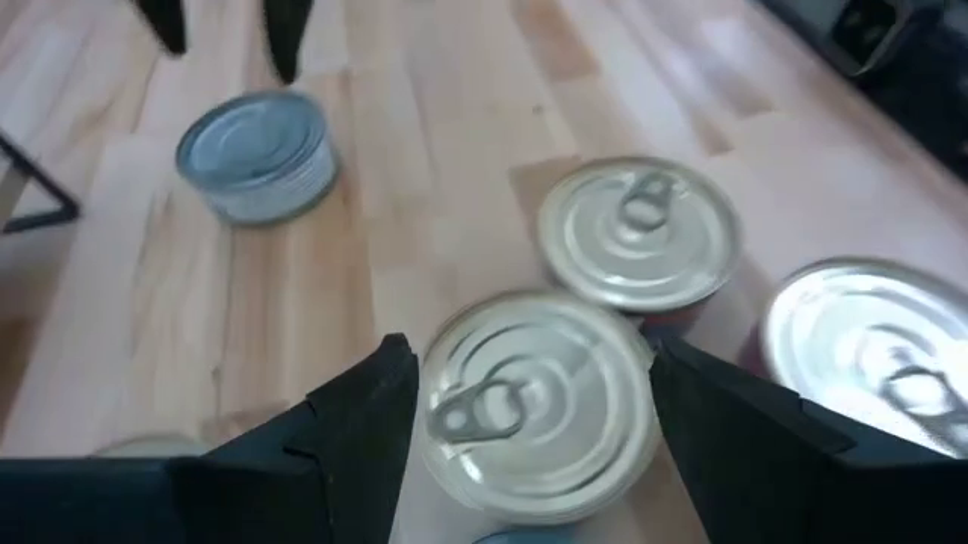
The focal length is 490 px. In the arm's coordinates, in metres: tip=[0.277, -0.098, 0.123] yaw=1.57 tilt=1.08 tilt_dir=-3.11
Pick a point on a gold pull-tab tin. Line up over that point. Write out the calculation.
Gold pull-tab tin: pixel (536, 401)
Spot straight below the gripper: (535, 471)
Error right in the image ≈ 0.002 m
Error up in the image ≈ 0.024 m
Image right, in the arm's axes = (cos(yaw), sin(yaw)) = (cos(1.57), sin(1.57)) = (0.001, 1.000)
Image up, in the arm's axes = (-sin(yaw), cos(yaw)) = (-1.000, 0.001)
Move = error right * image right + error up * image up = 0.002 * (0.001, 1.000) + 0.024 * (-1.000, 0.001) = (-0.024, 0.002) m
Goal = tip + move = (0.277, -0.098) + (-0.024, 0.002) = (0.253, -0.096) m
Distance to move = sqrt((-0.024)^2 + 0.002^2) = 0.024 m
Lined up already (within 0.02 m)? 0.024 >= 0.02, so no
